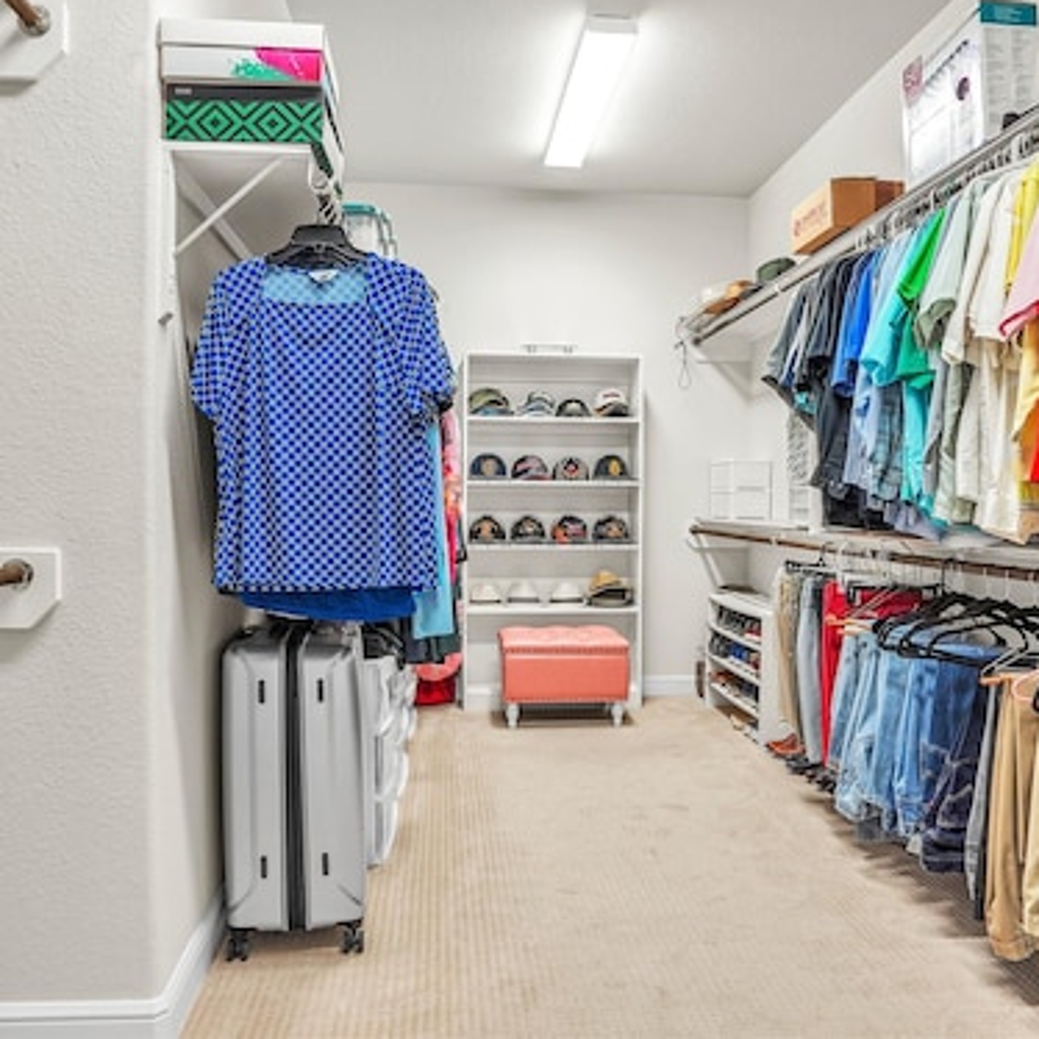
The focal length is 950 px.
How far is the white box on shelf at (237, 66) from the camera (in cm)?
199.0
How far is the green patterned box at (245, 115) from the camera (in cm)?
201.0
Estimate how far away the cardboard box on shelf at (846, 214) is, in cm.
325.2
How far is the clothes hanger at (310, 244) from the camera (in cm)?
227.1
